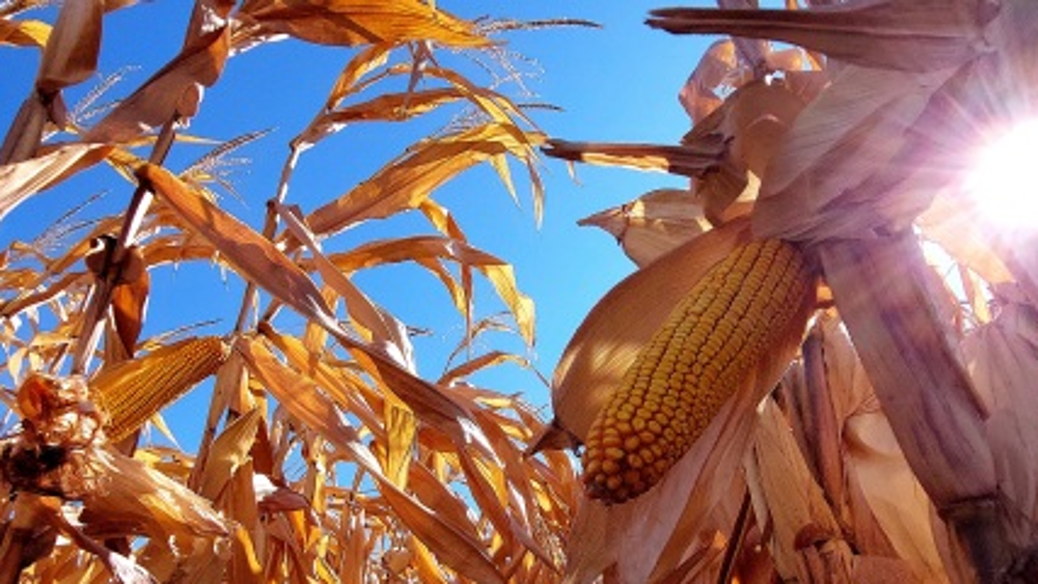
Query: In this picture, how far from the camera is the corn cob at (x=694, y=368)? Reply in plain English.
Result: The distance between the camera and the corn cob at (x=694, y=368) comes out to 58.2 cm.
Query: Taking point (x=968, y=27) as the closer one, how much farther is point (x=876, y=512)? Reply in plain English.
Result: Measured from the camera, point (x=876, y=512) sits behind point (x=968, y=27) by 19.0 cm.
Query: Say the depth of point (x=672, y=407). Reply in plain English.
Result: The photo places point (x=672, y=407) at a depth of 56.1 cm.
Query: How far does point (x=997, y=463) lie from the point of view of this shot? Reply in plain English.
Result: Looking through the camera, point (x=997, y=463) is about 56.7 cm away.
